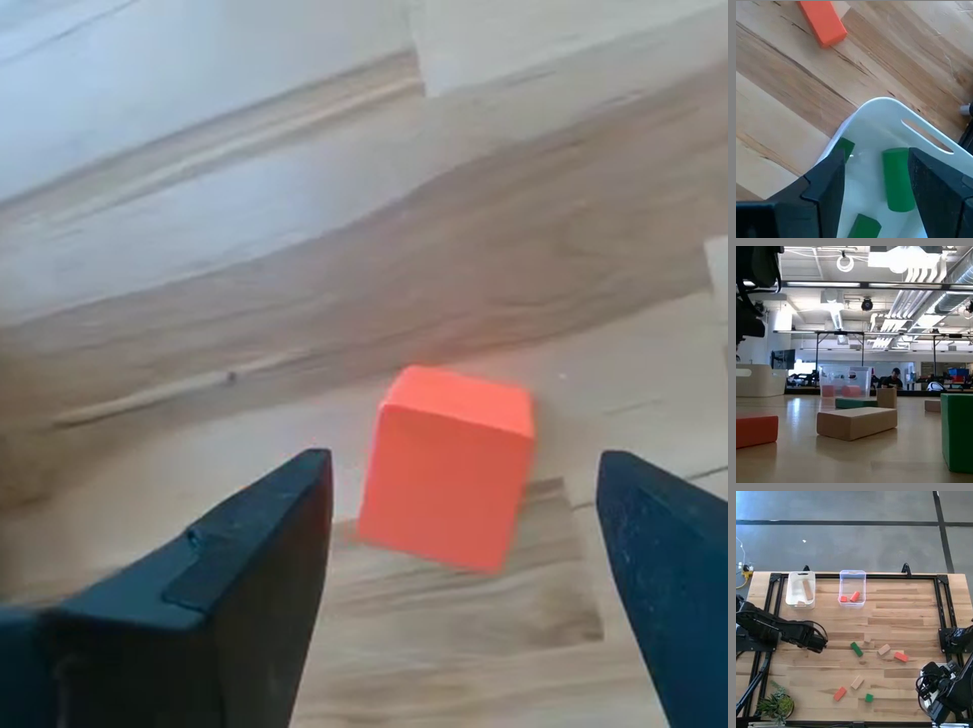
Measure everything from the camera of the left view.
Query: The small red-orange wooden cube @ (449, 464) within 3 cm of the fingers' ends?
Result: Yes
